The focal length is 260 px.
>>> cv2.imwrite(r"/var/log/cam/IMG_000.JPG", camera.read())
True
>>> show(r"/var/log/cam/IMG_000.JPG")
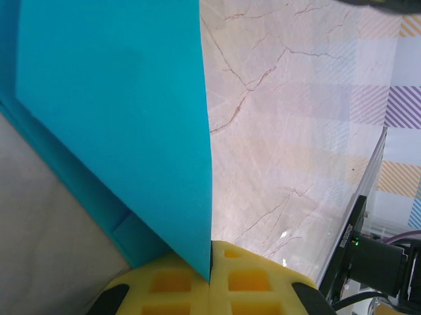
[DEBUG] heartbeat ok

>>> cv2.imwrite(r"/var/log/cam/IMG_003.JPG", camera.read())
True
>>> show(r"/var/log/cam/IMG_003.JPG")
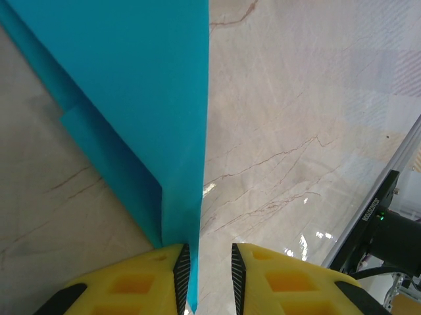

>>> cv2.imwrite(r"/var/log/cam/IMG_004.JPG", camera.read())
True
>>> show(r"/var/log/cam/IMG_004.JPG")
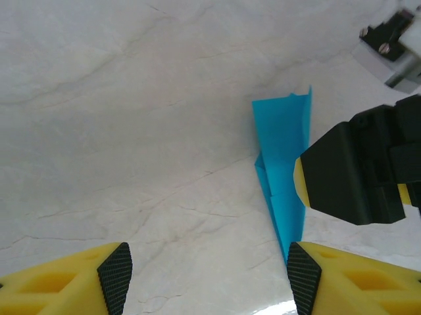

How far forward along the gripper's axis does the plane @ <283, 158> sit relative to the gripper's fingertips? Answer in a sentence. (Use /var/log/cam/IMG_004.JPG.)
Depth-wise, along the approach, the plane @ <283, 158> lies in front of the fingers by 17.9 centimetres.
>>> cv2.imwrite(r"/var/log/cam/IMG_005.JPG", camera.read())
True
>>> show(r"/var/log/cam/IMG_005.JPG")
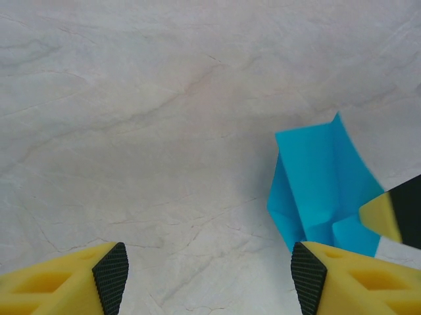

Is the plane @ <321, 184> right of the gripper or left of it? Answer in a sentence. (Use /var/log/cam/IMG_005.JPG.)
To reach the plane @ <321, 184>, the hand has to go right.
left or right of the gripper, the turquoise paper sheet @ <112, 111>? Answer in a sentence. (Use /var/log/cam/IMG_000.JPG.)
Horizontally, the turquoise paper sheet @ <112, 111> is offset from the gripper to the left.
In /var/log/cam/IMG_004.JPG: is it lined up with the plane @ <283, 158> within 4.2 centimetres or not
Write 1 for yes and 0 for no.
0
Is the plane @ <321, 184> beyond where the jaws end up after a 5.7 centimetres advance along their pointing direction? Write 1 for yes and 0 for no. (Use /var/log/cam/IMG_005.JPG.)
1
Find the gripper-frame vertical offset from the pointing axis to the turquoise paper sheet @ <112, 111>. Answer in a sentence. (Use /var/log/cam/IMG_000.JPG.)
The tool-frame vertical offset from the gripper line to the turquoise paper sheet @ <112, 111> comes out to 5.7 centimetres up.
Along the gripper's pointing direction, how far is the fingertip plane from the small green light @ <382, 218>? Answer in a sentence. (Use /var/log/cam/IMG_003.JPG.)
The approach-axis offset between the TCP and the small green light @ <382, 218> is 18.9 centimetres.
